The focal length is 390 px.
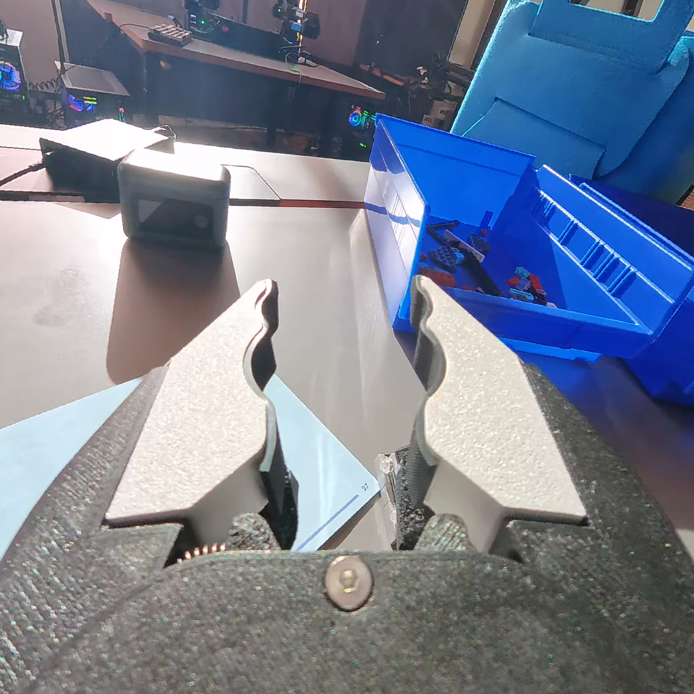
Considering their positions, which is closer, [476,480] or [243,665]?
[243,665]

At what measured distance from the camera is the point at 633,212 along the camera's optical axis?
1.570 feet

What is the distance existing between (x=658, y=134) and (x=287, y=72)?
177.3 centimetres

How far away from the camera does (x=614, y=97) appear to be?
0.447 meters

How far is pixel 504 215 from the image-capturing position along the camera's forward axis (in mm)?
499

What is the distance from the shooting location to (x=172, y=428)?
0.078 meters

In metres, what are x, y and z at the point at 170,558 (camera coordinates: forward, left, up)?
(0.059, 0.026, -0.031)

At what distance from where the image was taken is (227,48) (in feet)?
6.125

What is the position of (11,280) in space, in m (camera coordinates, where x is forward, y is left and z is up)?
(0.235, 0.205, 0.042)

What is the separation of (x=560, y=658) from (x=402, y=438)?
18.0cm

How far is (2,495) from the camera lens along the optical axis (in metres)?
0.153

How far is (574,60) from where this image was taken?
1.532ft

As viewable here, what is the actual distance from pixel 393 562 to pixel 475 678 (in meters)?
0.014

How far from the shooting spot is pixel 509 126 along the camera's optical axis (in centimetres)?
55.0

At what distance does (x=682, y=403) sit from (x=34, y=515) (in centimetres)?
41.8

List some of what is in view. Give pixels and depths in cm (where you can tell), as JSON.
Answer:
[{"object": "bright blue plastic bin", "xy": [474, 260], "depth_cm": 41.7}, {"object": "dark brown table", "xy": [12, 300], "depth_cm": 22.5}, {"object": "lighter blue felt bag", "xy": [609, 71], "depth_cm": 44.3}, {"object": "instruction booklet", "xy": [37, 484]}]
